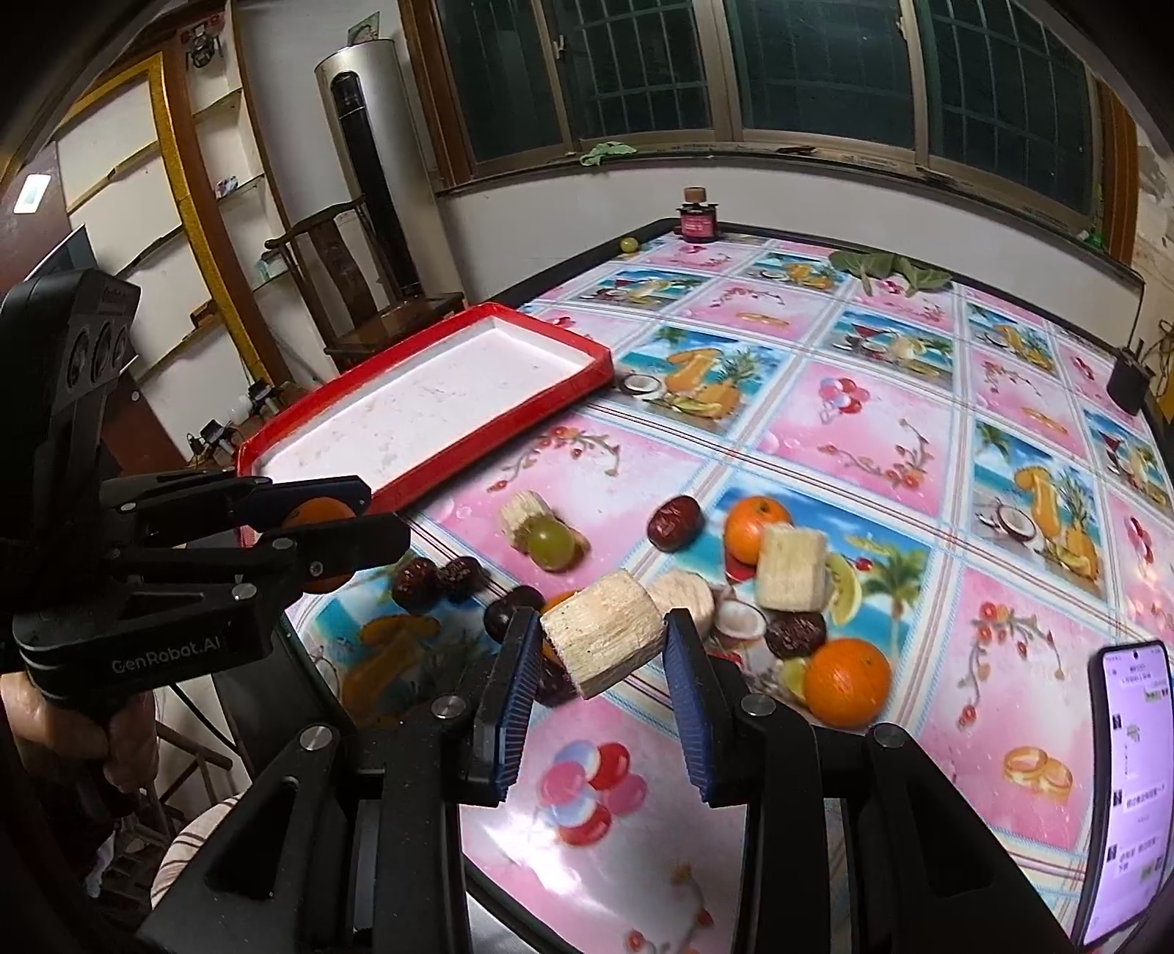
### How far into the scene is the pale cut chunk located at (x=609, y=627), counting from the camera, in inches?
Roughly 4.3 inches

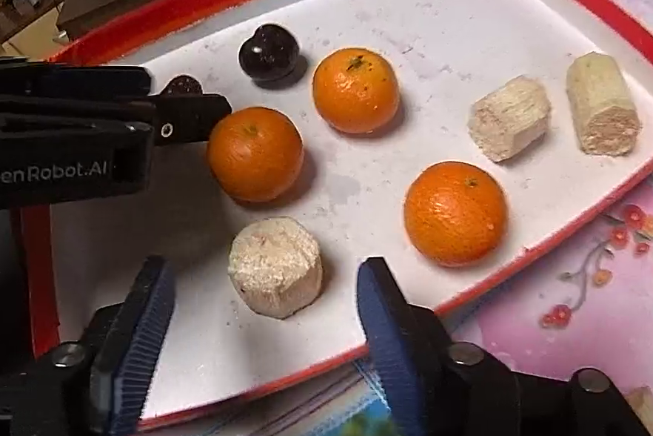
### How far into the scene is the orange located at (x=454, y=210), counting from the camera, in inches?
Roughly 5.2 inches

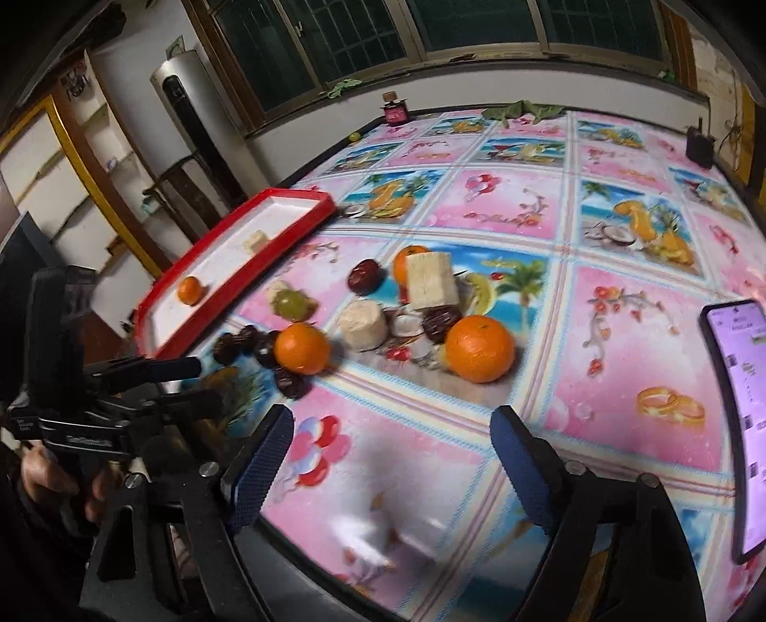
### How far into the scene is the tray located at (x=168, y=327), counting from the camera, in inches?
Roughly 12.4 inches

